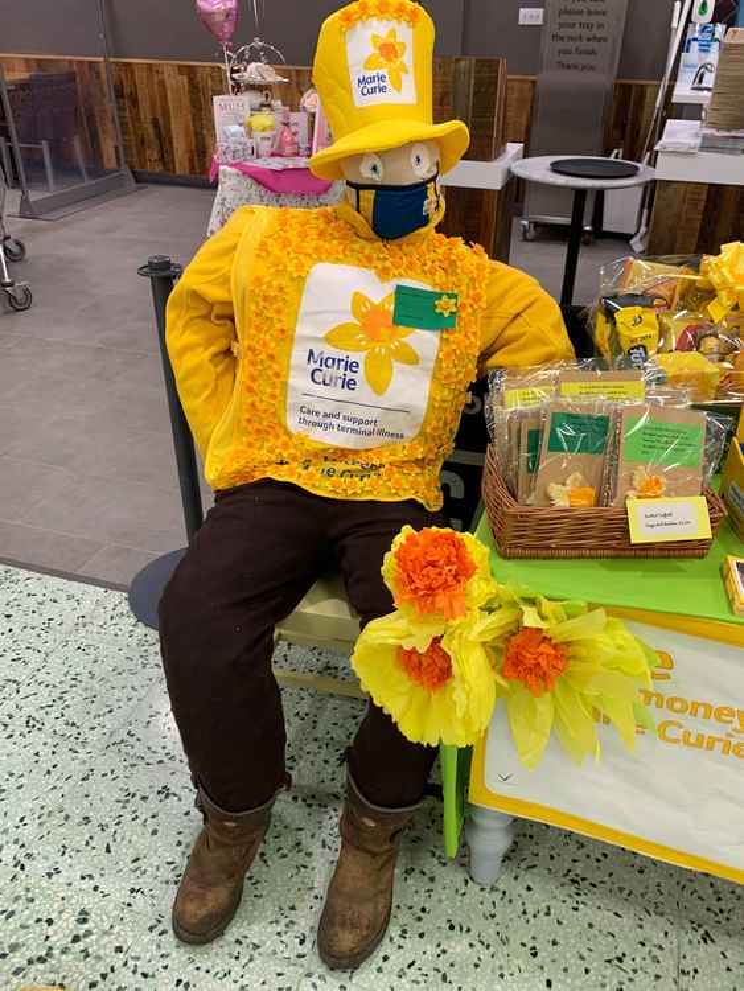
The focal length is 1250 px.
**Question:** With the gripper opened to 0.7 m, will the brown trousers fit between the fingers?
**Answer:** yes

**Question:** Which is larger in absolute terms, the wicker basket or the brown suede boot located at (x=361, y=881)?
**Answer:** the wicker basket

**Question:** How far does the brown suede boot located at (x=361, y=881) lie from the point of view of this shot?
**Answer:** 2.36 m

